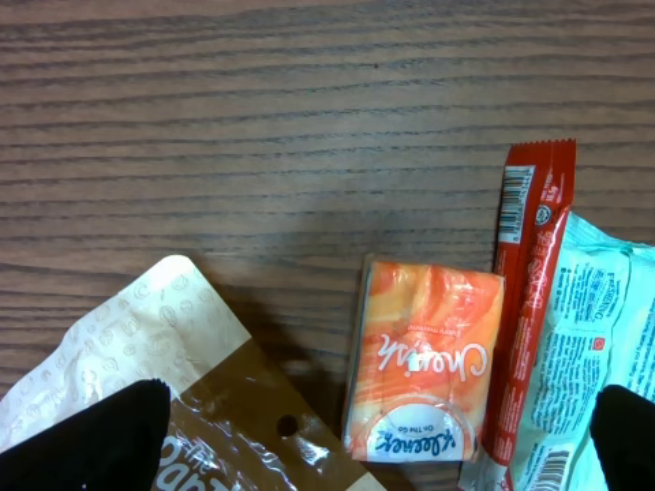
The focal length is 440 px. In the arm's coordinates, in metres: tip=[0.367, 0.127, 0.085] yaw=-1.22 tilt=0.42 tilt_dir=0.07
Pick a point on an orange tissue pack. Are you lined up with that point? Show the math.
Orange tissue pack: pixel (429, 313)
Spot straight below the gripper: (361, 335)
Offset right in the picture ≈ 0.024 m
Offset up in the picture ≈ 0.007 m
Picture right, in the arm's axes = (cos(yaw), sin(yaw)) = (cos(-1.22), sin(-1.22)) = (0.344, -0.939)
Picture up, in the arm's axes = (-sin(yaw), cos(yaw)) = (0.939, 0.344)
Move = offset right * picture right + offset up * picture up = 0.024 * (0.344, -0.939) + 0.007 * (0.939, 0.344) = (0.015, -0.020) m
Goal = tip + move = (0.367, 0.127) + (0.015, -0.020) = (0.382, 0.107) m
Distance to move = sqrt(0.015^2 + (-0.020)^2) = 0.025 m
Lined up (within 0.02 m)? 0.025 >= 0.02, so no
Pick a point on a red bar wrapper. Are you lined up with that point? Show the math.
Red bar wrapper: pixel (541, 162)
Spot straight below the gripper: (361, 335)
Offset right in the picture ≈ 0.071 m
Offset up in the picture ≈ 0.065 m
Picture right, in the arm's axes = (cos(yaw), sin(yaw)) = (cos(-1.22), sin(-1.22)) = (0.344, -0.939)
Picture up, in the arm's axes = (-sin(yaw), cos(yaw)) = (0.939, 0.344)
Move = offset right * picture right + offset up * picture up = 0.071 * (0.344, -0.939) + 0.065 * (0.939, 0.344) = (0.085, -0.044) m
Goal = tip + move = (0.367, 0.127) + (0.085, -0.044) = (0.452, 0.083) m
Distance to move = sqrt(0.085^2 + (-0.044)^2) = 0.096 m
Lined up (within 0.02 m)? 0.096 >= 0.02, so no
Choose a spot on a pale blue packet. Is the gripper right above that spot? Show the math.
Pale blue packet: pixel (635, 325)
Spot straight below the gripper: (361, 335)
Offset right in the picture ≈ 0.106 m
Offset up in the picture ≈ 0.002 m
Picture right, in the arm's axes = (cos(yaw), sin(yaw)) = (cos(-1.22), sin(-1.22)) = (0.344, -0.939)
Picture up, in the arm's axes = (-sin(yaw), cos(yaw)) = (0.939, 0.344)
Move = offset right * picture right + offset up * picture up = 0.106 * (0.344, -0.939) + 0.002 * (0.939, 0.344) = (0.038, -0.099) m
Goal = tip + move = (0.367, 0.127) + (0.038, -0.099) = (0.405, 0.028) m
Distance to move = sqrt(0.038^2 + (-0.099)^2) = 0.106 m
Lined up (within 0.02 m)? 0.106 >= 0.02, so no
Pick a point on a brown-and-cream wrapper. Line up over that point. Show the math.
Brown-and-cream wrapper: pixel (164, 333)
Spot straight below the gripper: (361, 335)
Offset right in the picture ≈ -0.072 m
Offset up in the picture ≈ 0.000 m
Picture right, in the arm's axes = (cos(yaw), sin(yaw)) = (cos(-1.22), sin(-1.22)) = (0.344, -0.939)
Picture up, in the arm's axes = (-sin(yaw), cos(yaw)) = (0.939, 0.344)
Move = offset right * picture right + offset up * picture up = -0.072 * (0.344, -0.939) + 0.000 * (0.939, 0.344) = (-0.025, 0.068) m
Goal = tip + move = (0.367, 0.127) + (-0.025, 0.068) = (0.342, 0.195) m
Distance to move = sqrt((-0.025)^2 + 0.068^2) = 0.072 m
Lined up to begin with (within 0.02 m)? 0.072 >= 0.02, so no
